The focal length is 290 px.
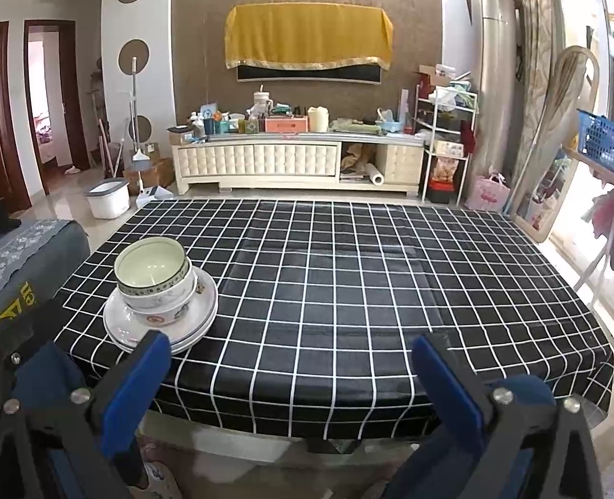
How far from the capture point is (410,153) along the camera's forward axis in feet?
5.779

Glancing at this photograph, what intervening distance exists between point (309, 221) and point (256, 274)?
225 millimetres

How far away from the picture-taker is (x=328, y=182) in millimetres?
1866

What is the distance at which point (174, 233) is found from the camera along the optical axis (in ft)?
2.015

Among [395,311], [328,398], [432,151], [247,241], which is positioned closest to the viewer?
[328,398]

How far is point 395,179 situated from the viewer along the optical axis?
1.867 m

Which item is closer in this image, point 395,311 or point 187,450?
point 395,311

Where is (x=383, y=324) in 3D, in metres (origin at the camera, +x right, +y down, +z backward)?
(0.113, 0.110, -0.408)

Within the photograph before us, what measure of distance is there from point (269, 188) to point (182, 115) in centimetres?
92.6

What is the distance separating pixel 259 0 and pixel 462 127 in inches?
63.89

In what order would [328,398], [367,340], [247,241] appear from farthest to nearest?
[247,241] > [367,340] > [328,398]

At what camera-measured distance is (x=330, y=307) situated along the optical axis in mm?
438

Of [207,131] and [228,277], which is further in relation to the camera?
[207,131]

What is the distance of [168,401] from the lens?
324mm

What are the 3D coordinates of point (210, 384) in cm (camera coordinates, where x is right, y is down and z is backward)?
(-11.5, 16.4, -31.2)

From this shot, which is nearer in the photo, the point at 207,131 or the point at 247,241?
the point at 247,241

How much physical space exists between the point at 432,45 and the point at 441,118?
660mm

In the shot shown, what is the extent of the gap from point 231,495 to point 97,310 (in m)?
0.490

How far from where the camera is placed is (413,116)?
1862mm

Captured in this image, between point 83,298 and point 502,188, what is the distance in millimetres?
2150

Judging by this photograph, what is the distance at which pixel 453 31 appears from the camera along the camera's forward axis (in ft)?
4.912

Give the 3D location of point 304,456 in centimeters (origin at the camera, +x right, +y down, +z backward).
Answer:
(0.1, 44.0, -50.6)

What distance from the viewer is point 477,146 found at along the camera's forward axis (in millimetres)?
1657
